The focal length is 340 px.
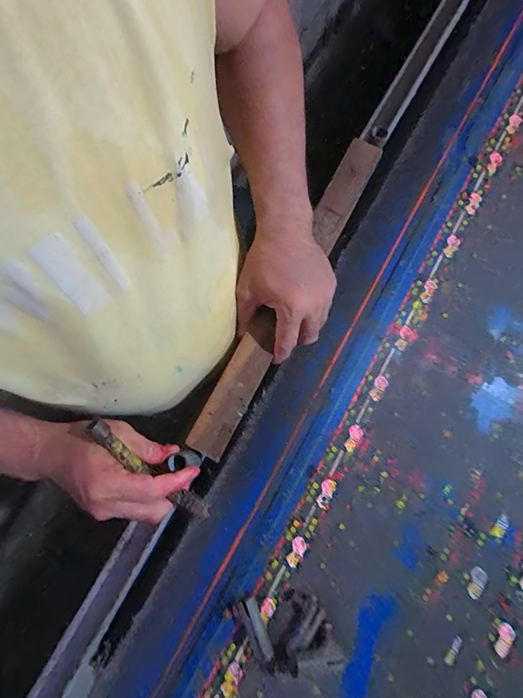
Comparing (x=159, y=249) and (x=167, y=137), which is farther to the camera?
(x=159, y=249)

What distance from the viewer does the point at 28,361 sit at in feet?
0.83

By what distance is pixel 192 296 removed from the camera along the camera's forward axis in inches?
11.95

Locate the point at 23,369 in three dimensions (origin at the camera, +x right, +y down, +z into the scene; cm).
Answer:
(-18.1, 1.6, 25.8)

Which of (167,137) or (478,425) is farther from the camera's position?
(478,425)

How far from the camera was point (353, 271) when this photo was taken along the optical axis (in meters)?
0.49

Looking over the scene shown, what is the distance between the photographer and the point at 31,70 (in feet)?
0.49

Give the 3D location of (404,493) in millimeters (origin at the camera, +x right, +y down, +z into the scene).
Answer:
(176, 178, 424)

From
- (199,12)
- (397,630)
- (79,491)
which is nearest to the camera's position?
(199,12)

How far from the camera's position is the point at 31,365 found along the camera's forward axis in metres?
0.26

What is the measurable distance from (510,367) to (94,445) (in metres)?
0.51

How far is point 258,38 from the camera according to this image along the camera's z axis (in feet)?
1.01

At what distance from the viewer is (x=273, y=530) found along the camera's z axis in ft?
1.39

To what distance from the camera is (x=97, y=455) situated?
0.32 metres

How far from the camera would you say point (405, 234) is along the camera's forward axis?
495 millimetres

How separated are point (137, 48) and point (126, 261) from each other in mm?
117

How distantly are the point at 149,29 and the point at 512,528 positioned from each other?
0.58m

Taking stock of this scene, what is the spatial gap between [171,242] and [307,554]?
38.4 centimetres

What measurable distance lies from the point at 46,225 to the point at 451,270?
0.48 meters

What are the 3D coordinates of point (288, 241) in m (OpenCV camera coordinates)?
(0.027, -0.108, 0.345)

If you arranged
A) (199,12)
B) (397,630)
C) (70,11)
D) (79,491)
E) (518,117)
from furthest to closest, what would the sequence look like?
(518,117) > (397,630) > (79,491) > (199,12) > (70,11)

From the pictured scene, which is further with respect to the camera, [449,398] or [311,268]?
[449,398]

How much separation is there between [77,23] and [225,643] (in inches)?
21.55
